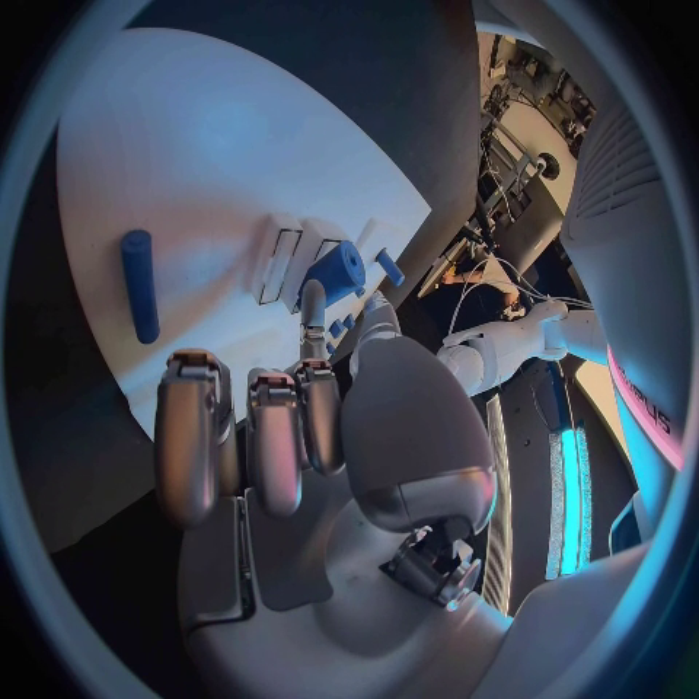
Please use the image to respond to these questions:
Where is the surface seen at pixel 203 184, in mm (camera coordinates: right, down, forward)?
(-65, -61, 64)

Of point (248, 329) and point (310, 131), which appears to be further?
point (248, 329)

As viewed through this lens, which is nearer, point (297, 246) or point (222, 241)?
point (222, 241)

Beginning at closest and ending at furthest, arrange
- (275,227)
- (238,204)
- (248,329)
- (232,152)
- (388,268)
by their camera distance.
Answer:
(232,152) < (238,204) < (275,227) < (248,329) < (388,268)

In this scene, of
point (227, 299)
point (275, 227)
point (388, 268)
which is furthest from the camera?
point (388, 268)

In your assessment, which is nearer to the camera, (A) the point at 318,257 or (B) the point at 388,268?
(A) the point at 318,257

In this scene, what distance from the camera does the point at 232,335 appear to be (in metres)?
0.157

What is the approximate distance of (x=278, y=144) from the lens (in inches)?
3.02

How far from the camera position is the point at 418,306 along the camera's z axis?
2.475 meters

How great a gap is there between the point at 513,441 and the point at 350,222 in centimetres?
280.1

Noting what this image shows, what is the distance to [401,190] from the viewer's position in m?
0.181

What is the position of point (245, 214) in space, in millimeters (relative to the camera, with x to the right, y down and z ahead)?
(-56, -61, 93)

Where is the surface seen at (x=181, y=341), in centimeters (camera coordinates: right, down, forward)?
(-11.9, -0.4, 11.4)

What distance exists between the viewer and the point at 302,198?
0.371ft

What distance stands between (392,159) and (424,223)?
0.204m

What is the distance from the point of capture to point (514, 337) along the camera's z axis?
1.082 ft

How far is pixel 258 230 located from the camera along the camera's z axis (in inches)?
4.22

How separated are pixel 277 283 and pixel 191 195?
8.0 centimetres

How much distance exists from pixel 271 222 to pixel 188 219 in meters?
0.050

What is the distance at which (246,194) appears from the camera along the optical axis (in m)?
0.085

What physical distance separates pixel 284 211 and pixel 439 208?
0.319 meters

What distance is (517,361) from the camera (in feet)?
1.067

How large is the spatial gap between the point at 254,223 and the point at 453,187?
1.153 feet
